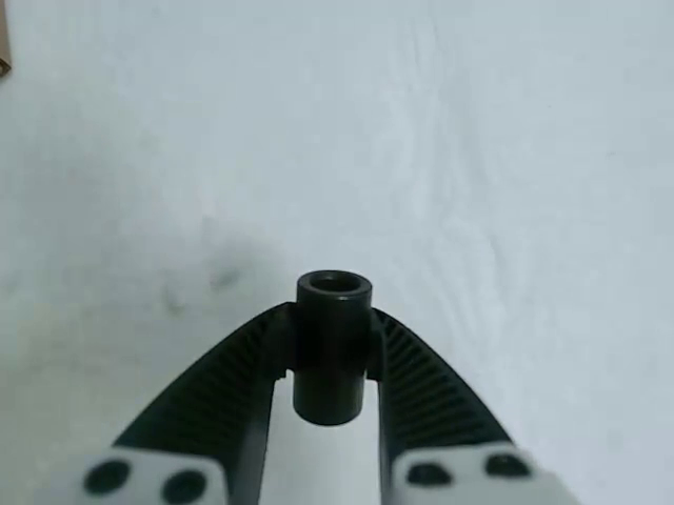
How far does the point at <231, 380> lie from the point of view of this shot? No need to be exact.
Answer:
About 0.10 meters
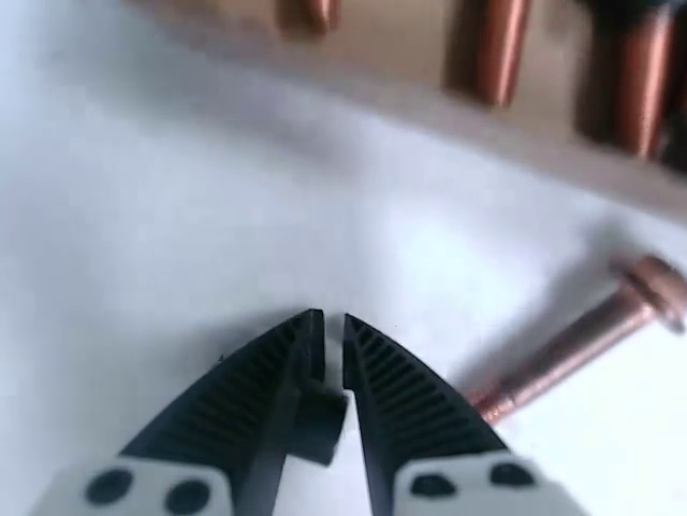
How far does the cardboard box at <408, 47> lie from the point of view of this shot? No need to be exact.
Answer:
About 0.11 meters
